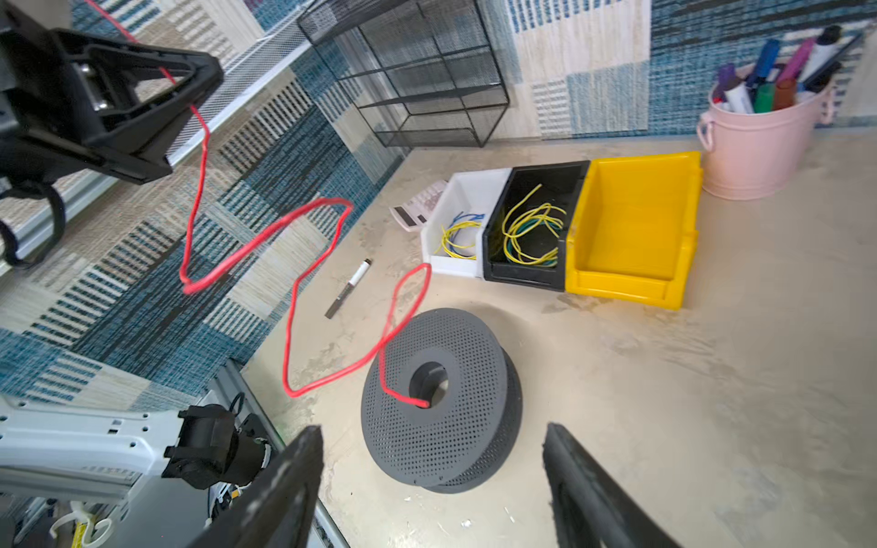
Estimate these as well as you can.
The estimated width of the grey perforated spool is 7.6 inches.
